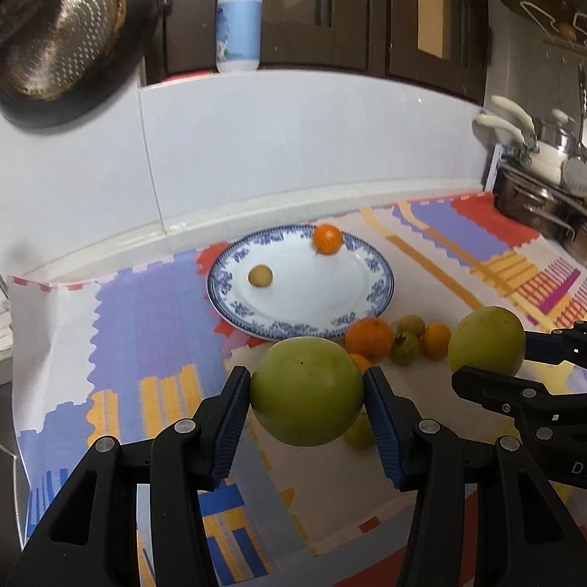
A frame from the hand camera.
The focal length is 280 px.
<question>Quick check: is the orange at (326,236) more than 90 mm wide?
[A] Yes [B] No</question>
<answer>B</answer>
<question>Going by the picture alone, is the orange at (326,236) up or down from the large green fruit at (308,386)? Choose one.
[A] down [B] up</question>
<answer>B</answer>
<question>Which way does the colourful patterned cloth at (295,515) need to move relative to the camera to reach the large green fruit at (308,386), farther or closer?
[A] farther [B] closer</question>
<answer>B</answer>
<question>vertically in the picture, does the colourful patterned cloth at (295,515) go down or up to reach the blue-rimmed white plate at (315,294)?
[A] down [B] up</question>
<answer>B</answer>
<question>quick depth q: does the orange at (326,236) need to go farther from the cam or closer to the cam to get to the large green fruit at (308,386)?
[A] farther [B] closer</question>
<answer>B</answer>
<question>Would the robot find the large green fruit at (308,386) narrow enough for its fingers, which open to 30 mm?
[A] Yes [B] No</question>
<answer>B</answer>
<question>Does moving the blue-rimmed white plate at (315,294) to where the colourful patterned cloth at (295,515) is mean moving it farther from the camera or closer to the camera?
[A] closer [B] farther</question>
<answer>A</answer>
